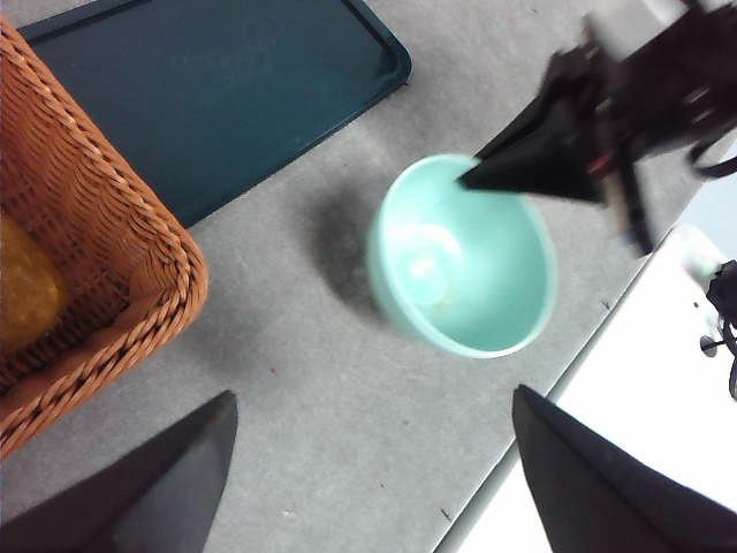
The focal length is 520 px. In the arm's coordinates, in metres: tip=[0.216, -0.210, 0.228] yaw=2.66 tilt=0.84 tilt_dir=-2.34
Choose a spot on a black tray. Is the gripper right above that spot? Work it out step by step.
Black tray: at (211, 92)
Going straight down, the gripper lands at: (272, 473)
Gap right in the picture ≈ -0.065 m
Gap up in the picture ≈ 0.246 m
Picture right, in the arm's axes = (cos(yaw), sin(yaw)) = (cos(2.66), sin(2.66)) = (-0.886, 0.463)
Picture up, in the arm's axes = (-sin(yaw), cos(yaw)) = (-0.463, -0.886)
Move = gap right · picture right + gap up · picture up = -0.065 · (-0.886, 0.463) + 0.246 · (-0.463, -0.886) = (-0.056, -0.248) m
Goal = tip + move = (0.216, -0.210) + (-0.056, -0.248) = (0.160, -0.458) m
Length of the move = √((-0.056)² + (-0.248)²) = 0.254 m
Lined up (within 0.02 m)? 0.254 ≥ 0.02, so no
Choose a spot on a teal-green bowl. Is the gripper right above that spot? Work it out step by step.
Teal-green bowl: at (462, 259)
Going straight down, the gripper lands at: (272, 473)
Gap right in the picture ≈ 0.116 m
Gap up in the picture ≈ 0.139 m
Picture right, in the arm's axes = (cos(yaw), sin(yaw)) = (cos(2.66), sin(2.66)) = (-0.886, 0.463)
Picture up, in the arm's axes = (-sin(yaw), cos(yaw)) = (-0.463, -0.886)
Move = gap right · picture right + gap up · picture up = 0.116 · (-0.886, 0.463) + 0.139 · (-0.463, -0.886) = (-0.167, -0.069) m
Goal = tip + move = (0.216, -0.210) + (-0.167, -0.069) = (0.049, -0.279) m
Length of the move = √((-0.167)² + (-0.069)²) = 0.181 m
Lined up (within 0.02 m)? 0.181 ≥ 0.02, so no
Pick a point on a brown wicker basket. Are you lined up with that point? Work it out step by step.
Brown wicker basket: at (131, 267)
Going straight down, the gripper lands at: (272, 473)
Gap right in the picture ≈ -0.089 m
Gap up in the picture ≈ 0.101 m
Picture right, in the arm's axes = (cos(yaw), sin(yaw)) = (cos(2.66), sin(2.66)) = (-0.886, 0.463)
Picture up, in the arm's axes = (-sin(yaw), cos(yaw)) = (-0.463, -0.886)
Move = gap right · picture right + gap up · picture up = -0.089 · (-0.886, 0.463) + 0.101 · (-0.463, -0.886) = (0.032, -0.131) m
Goal = tip + move = (0.216, -0.210) + (0.032, -0.131) = (0.248, -0.341) m
Length of the move = √(0.032² + (-0.131)²) = 0.135 m
Lined up (within 0.02 m)? 0.135 ≥ 0.02, so no
